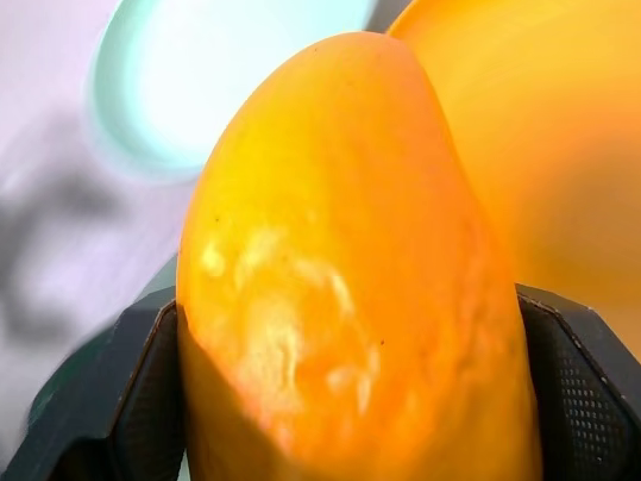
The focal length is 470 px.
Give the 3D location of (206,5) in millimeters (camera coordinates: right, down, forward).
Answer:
(-72, -147, 295)

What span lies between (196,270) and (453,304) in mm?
38

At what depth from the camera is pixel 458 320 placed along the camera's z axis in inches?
2.50

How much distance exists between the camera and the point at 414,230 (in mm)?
66

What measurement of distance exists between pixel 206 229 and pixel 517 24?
0.623 feet

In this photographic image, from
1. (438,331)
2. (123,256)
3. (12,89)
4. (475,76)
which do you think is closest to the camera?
(438,331)

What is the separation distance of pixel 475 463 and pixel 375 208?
37 millimetres

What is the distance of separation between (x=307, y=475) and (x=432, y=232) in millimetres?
36

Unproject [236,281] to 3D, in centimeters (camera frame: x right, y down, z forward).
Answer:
(-1.2, 0.6, 6.7)

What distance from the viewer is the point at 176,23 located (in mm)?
301

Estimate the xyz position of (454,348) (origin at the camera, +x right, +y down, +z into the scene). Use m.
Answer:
(0.018, 0.014, 0.062)

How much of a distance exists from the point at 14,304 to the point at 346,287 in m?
0.315

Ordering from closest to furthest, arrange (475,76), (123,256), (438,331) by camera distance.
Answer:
(438,331)
(475,76)
(123,256)

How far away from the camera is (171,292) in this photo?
0.265ft

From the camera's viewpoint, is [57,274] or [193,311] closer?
[193,311]

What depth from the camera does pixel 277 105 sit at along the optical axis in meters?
0.076

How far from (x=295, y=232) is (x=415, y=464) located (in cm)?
3.4

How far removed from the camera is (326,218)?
6.5cm

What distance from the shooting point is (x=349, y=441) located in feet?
0.193

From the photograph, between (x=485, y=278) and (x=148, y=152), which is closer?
(x=485, y=278)

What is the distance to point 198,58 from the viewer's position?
0.930 ft

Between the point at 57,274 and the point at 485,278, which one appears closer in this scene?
the point at 485,278

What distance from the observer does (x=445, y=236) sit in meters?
0.067
